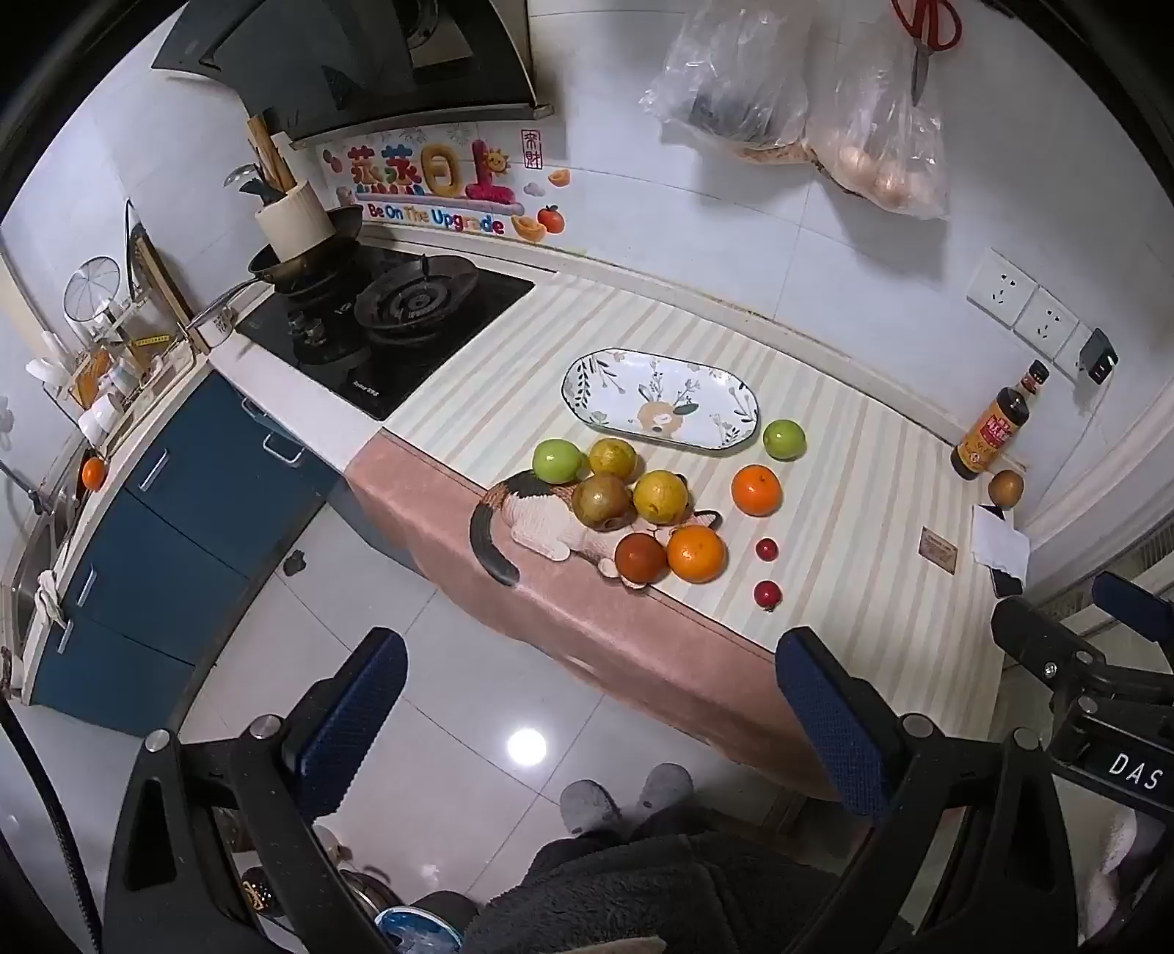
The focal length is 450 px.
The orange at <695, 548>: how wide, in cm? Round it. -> roughly 7 cm
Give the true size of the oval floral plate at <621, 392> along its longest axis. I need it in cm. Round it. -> 28 cm or so.
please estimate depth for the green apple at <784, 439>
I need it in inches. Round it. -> 22 in from the camera.
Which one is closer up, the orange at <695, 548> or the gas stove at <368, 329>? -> The orange is nearer the lens.
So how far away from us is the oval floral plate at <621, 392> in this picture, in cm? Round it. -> About 64 cm from the camera.
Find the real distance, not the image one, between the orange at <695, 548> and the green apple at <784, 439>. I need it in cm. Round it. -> It's about 21 cm.
